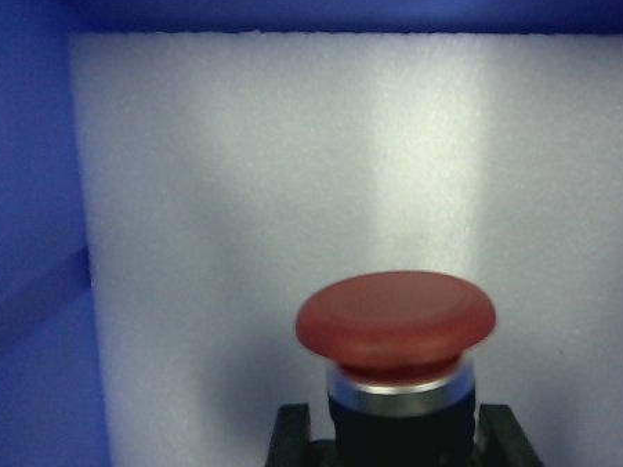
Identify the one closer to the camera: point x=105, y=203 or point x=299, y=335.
point x=299, y=335
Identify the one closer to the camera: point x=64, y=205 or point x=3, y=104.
point x=3, y=104
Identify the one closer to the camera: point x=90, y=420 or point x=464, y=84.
point x=464, y=84
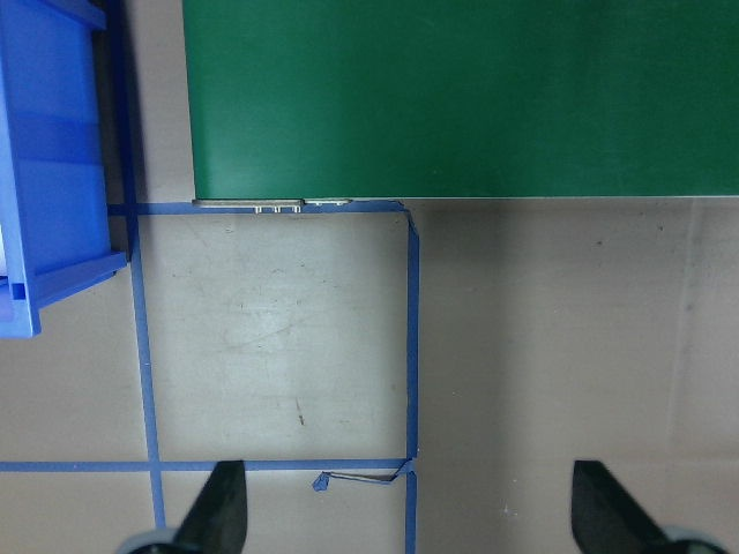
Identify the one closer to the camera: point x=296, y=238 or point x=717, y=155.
point x=717, y=155
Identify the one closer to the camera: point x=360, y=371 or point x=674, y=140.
point x=674, y=140
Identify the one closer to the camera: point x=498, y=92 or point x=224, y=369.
point x=498, y=92
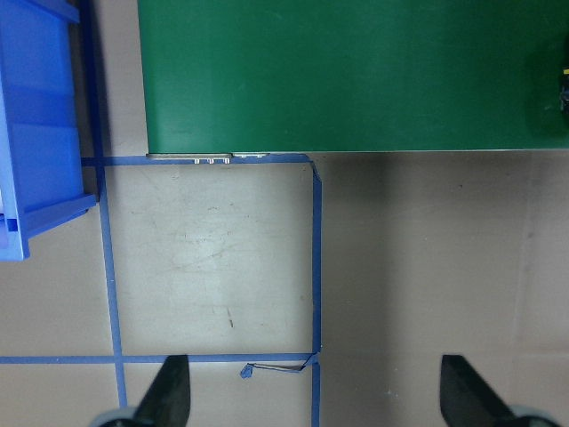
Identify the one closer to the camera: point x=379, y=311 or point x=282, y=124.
point x=282, y=124
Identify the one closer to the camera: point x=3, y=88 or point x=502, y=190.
point x=3, y=88
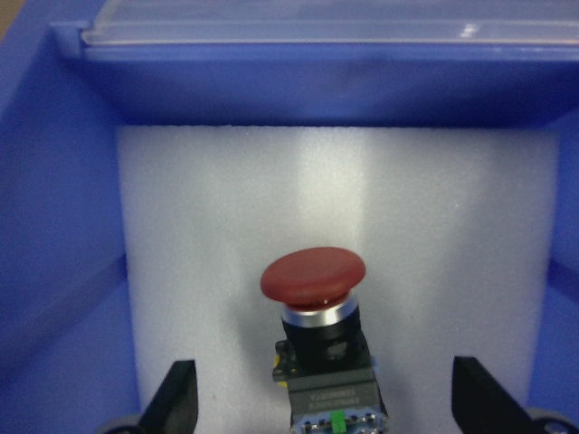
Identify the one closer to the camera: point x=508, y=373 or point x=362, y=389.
point x=362, y=389
